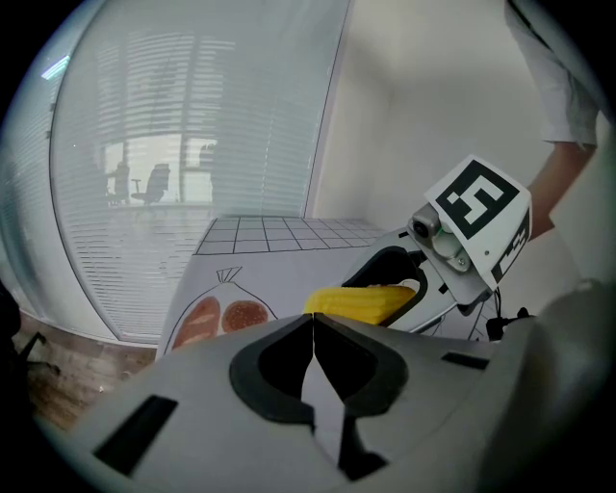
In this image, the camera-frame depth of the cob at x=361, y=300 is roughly 12.6 cm.
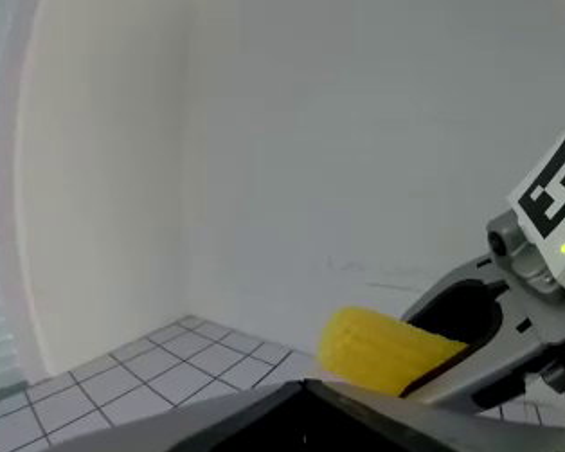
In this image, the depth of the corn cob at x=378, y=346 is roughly 13.9 cm.
